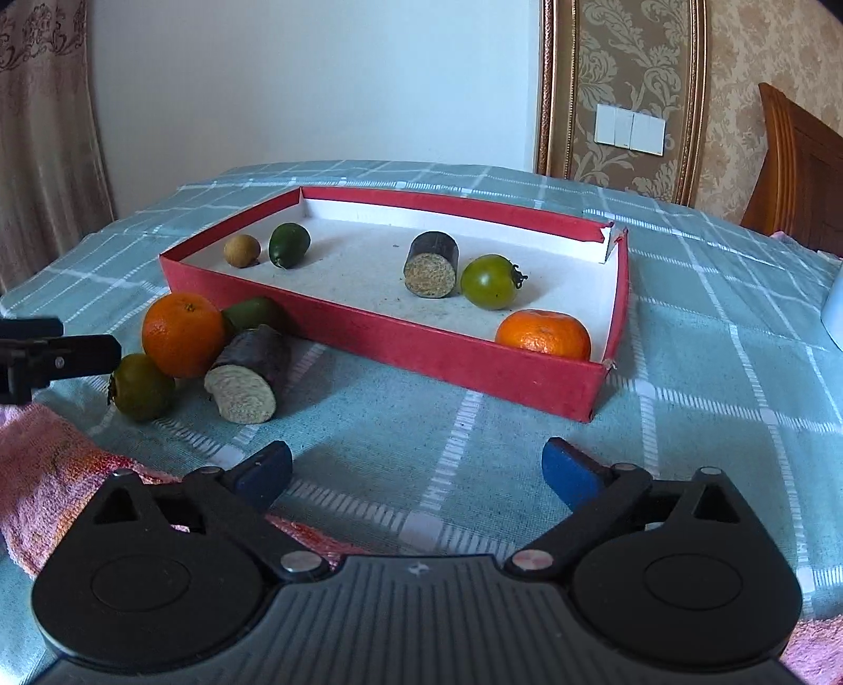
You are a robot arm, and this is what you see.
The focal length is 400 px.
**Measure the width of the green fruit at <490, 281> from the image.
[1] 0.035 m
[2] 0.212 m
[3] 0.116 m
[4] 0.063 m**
1

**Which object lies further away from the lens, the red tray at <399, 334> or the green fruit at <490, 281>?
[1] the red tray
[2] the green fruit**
2

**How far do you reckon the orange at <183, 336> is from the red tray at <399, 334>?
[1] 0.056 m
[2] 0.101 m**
2

